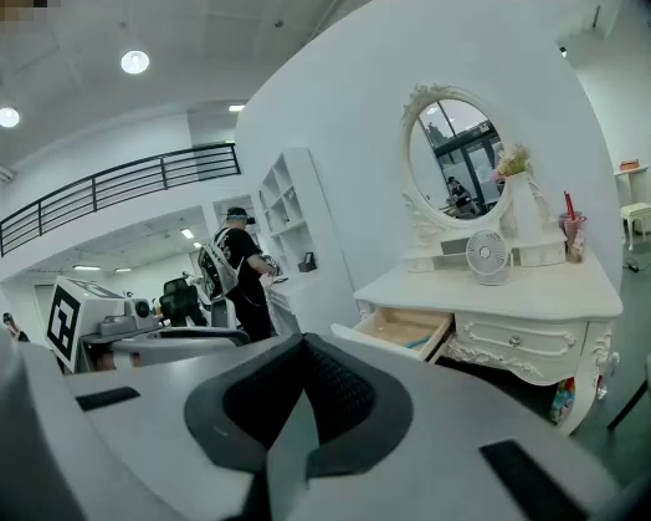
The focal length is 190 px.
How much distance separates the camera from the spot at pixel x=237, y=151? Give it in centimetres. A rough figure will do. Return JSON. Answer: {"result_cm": 329}
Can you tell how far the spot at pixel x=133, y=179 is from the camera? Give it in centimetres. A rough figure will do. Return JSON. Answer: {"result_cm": 233}
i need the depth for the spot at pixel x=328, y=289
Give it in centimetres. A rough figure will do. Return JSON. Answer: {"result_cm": 159}
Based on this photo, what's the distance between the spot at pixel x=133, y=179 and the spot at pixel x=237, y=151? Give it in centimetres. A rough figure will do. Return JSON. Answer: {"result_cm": 224}
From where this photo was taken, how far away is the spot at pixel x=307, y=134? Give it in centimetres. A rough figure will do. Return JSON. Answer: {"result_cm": 144}
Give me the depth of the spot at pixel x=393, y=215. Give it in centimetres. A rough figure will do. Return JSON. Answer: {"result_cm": 109}
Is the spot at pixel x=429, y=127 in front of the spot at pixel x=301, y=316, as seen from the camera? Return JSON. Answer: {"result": true}
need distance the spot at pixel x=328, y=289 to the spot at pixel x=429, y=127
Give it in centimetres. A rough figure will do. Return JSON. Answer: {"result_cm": 132}
